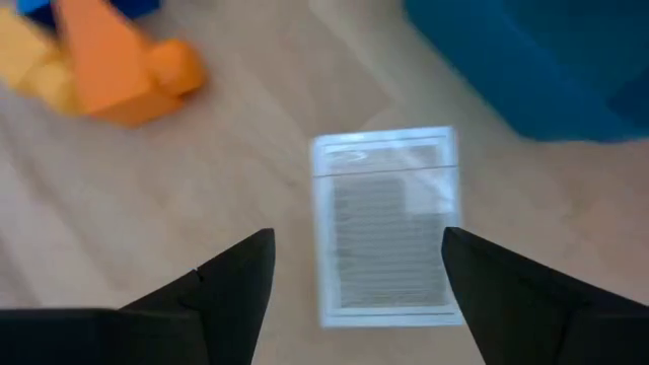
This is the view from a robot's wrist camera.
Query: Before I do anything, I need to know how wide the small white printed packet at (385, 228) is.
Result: About 2.9in.
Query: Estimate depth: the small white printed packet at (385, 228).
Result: 6.7in or so.
